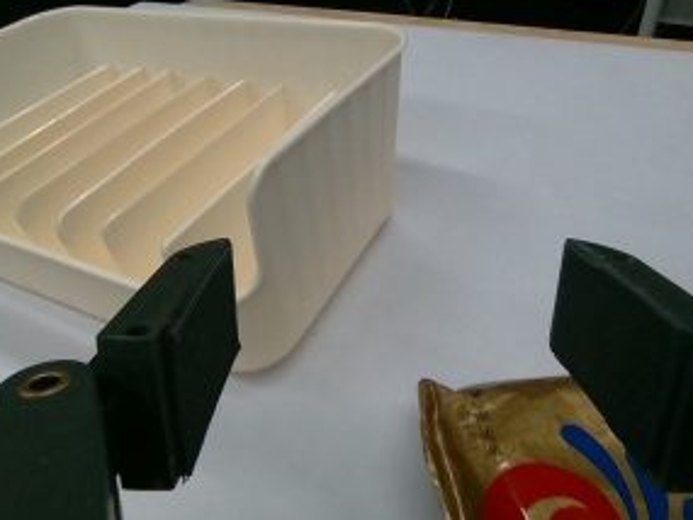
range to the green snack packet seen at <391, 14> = Not in frame
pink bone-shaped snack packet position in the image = Not found
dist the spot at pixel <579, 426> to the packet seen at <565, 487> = 0.020 m
